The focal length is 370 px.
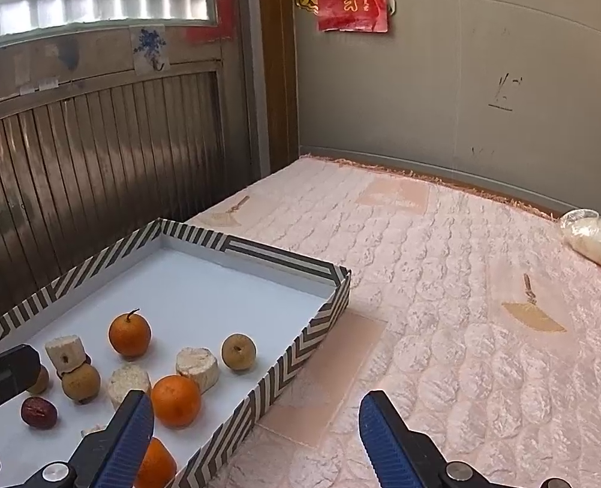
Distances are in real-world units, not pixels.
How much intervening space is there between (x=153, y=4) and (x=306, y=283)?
52.7cm

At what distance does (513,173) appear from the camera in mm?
690

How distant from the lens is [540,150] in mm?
640

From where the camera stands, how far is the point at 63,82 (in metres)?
0.380

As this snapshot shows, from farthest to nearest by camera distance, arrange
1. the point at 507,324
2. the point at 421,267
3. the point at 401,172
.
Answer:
the point at 401,172, the point at 421,267, the point at 507,324

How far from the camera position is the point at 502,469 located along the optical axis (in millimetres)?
175

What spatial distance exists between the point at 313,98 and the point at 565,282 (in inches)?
26.25

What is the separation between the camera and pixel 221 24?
0.632m

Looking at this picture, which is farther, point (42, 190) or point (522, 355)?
point (42, 190)

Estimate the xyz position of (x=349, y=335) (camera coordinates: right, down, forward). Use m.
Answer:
(0.039, 0.071, 0.283)

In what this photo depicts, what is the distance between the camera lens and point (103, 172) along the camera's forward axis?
48.5 centimetres

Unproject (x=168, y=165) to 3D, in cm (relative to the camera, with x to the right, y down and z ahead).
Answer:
(-22.3, -14.2, 60.4)

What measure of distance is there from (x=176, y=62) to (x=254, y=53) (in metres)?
0.225

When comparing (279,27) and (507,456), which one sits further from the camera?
(279,27)

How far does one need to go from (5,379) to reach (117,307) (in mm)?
217

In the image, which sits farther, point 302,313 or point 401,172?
point 401,172

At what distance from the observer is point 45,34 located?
33.5cm

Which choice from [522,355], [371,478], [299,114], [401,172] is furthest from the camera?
[299,114]

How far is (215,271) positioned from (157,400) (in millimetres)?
176

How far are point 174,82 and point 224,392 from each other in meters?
0.540

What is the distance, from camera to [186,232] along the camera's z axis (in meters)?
0.371

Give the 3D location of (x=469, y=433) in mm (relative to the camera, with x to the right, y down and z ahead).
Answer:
(116, 117, 201)

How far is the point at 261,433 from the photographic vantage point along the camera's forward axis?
0.201m
